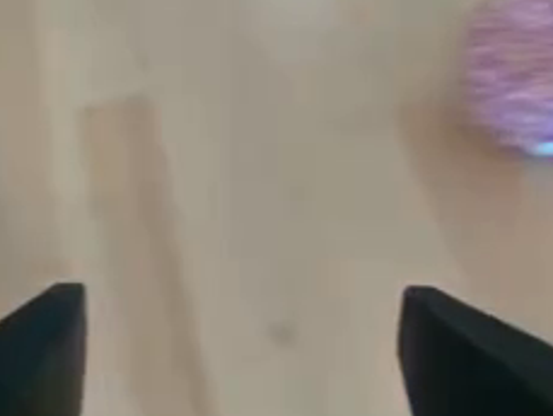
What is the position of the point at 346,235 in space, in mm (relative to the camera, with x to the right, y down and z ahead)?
(25, 10, 295)

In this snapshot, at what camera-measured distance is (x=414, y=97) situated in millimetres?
326

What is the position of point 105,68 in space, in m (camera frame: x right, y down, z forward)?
(-0.079, -0.064, 0.351)

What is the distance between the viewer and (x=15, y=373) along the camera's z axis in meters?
0.074

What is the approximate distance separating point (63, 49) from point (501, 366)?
1.038 feet

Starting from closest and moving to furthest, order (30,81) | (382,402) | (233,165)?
(382,402) → (233,165) → (30,81)

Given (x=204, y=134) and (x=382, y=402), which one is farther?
(x=204, y=134)

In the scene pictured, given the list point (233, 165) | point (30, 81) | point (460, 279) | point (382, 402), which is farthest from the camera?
point (30, 81)

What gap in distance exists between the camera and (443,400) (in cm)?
9.6

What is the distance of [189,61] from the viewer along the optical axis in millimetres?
348

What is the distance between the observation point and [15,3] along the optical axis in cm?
38.1

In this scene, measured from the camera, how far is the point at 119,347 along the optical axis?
0.278m

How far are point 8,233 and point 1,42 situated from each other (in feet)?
0.366

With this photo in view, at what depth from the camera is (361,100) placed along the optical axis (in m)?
0.327

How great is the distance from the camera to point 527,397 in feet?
0.258

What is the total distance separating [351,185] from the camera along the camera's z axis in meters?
0.306

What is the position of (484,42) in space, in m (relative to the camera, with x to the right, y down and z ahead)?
(0.074, -0.060, 0.294)

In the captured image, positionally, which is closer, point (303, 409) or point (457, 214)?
point (303, 409)

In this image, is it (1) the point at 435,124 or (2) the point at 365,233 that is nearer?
(2) the point at 365,233

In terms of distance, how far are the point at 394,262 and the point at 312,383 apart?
0.176 ft

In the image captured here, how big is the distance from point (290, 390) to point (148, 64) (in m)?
0.164

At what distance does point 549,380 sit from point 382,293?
0.662 ft

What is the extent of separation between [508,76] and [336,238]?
82mm
